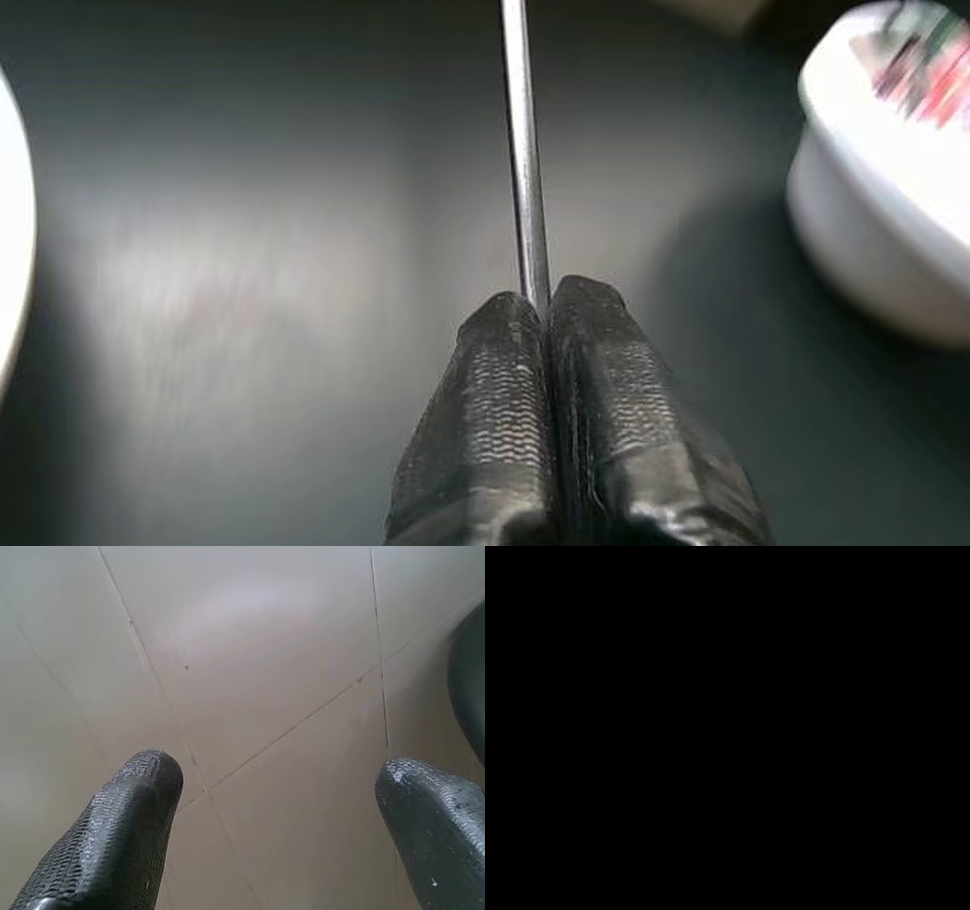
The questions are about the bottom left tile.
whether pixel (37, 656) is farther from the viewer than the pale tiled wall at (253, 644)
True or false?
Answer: false
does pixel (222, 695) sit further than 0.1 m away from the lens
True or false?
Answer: true
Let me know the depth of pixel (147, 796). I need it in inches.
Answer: Its depth is about 3.1 in.
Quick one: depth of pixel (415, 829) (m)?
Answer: Depth: 0.080 m.
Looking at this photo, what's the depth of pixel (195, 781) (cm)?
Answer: Estimated at 26.8 cm.
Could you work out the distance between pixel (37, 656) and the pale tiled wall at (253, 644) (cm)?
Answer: 13.0 cm or so.
